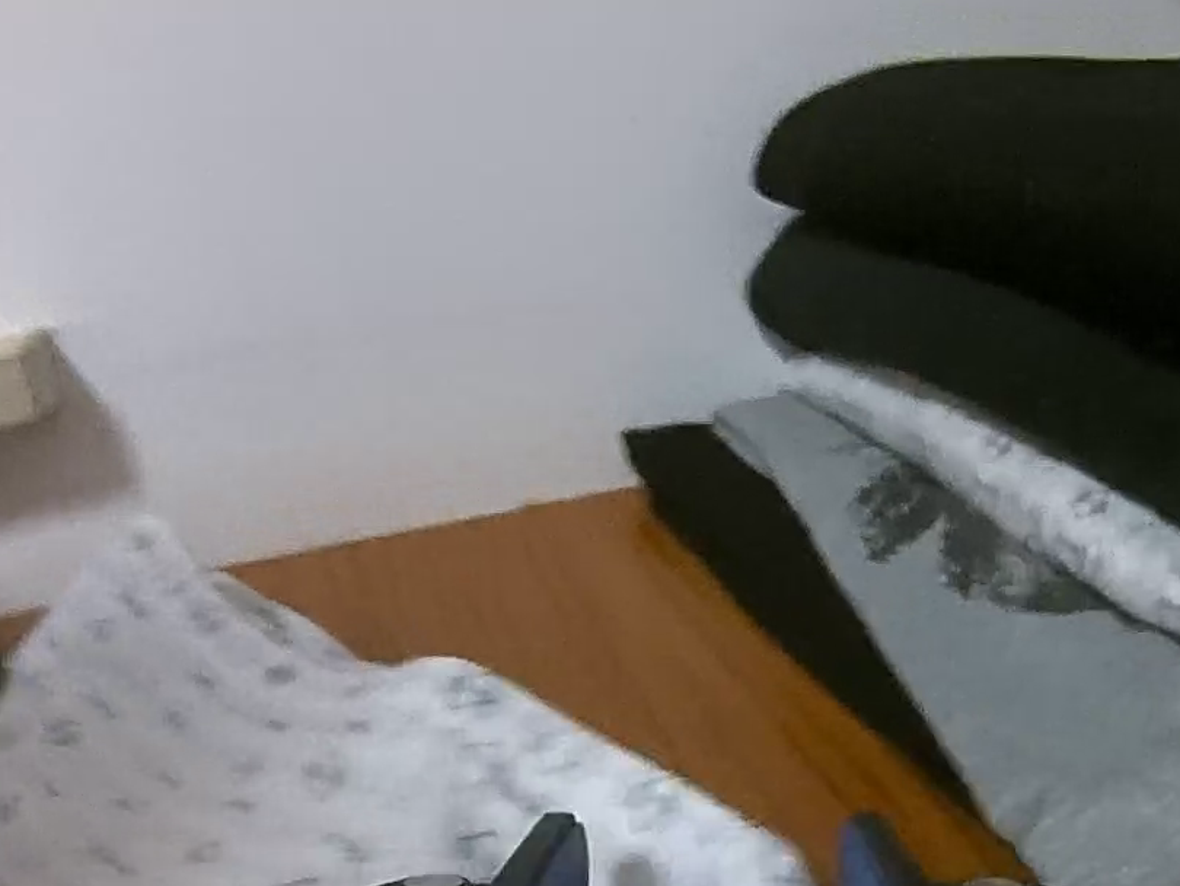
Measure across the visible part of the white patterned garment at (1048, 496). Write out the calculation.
True span ≈ 2.8 cm
Endpoints: (1022, 546), (1066, 462)
Span in pixels = √((1066 − 1022)² + (546 − 462)²) = 95 px
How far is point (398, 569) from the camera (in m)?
0.409
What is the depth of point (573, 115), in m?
0.401
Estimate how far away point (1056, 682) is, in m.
0.266
